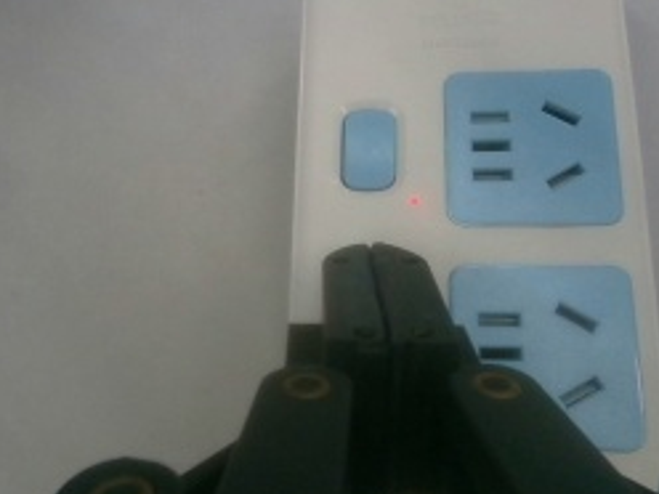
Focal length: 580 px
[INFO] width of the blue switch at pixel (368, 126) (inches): 0.4
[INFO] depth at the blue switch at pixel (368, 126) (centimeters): 12.1
